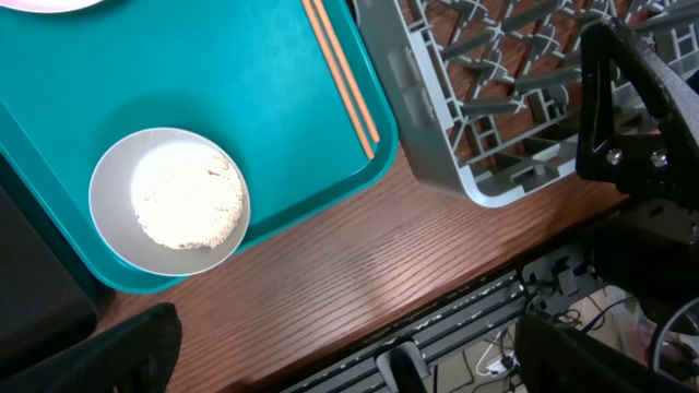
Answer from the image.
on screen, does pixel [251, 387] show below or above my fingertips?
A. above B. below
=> B
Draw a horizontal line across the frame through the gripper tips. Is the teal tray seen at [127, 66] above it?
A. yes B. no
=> A
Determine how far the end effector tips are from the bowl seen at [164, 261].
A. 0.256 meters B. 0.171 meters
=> A
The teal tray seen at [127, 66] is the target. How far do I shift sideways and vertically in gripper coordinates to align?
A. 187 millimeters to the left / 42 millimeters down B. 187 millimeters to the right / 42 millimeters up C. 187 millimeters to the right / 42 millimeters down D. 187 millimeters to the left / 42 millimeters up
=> D
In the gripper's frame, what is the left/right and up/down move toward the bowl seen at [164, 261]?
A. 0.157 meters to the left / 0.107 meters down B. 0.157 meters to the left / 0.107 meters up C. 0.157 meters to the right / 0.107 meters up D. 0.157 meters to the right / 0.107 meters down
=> A
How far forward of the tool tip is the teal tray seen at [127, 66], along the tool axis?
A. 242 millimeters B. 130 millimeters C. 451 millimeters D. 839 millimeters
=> A
